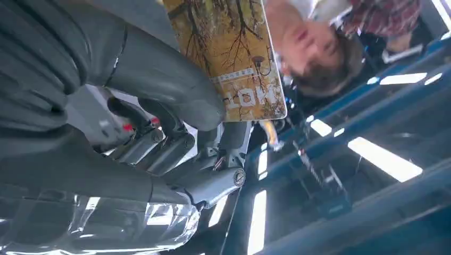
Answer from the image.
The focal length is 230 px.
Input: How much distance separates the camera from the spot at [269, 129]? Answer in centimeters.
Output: 188.2
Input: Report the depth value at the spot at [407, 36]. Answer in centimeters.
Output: 170.4
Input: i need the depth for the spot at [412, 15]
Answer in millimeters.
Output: 1592
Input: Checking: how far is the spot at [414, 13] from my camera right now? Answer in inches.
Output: 62.6
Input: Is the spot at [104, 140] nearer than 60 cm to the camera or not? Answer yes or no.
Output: no
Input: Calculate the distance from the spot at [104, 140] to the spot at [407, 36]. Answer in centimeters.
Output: 219.5
